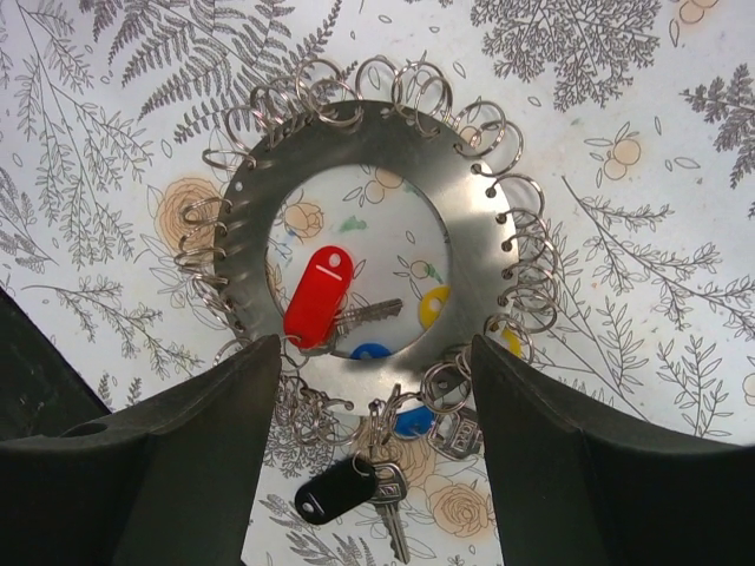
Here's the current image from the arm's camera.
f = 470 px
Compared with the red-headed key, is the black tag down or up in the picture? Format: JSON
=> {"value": "down"}
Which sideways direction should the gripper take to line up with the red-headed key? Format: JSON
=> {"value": "left"}
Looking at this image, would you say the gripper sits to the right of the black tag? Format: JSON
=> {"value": true}
